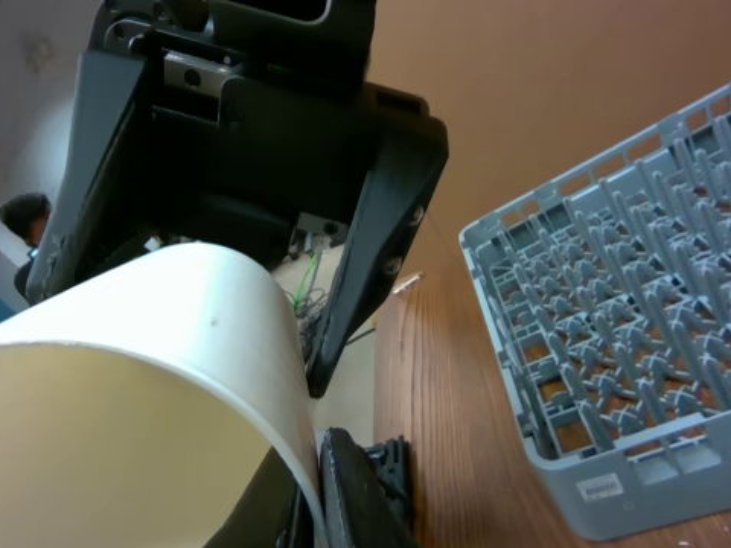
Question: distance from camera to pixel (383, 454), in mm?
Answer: Pixel (383, 454) sits about 667 mm away.

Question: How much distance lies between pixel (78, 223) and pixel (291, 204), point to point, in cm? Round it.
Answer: It comes to 7 cm.

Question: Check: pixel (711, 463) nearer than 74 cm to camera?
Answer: yes

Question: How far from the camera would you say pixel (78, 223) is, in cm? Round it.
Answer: Its depth is about 12 cm.

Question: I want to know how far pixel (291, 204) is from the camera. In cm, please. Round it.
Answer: 17 cm from the camera.

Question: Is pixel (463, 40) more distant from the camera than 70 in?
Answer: no

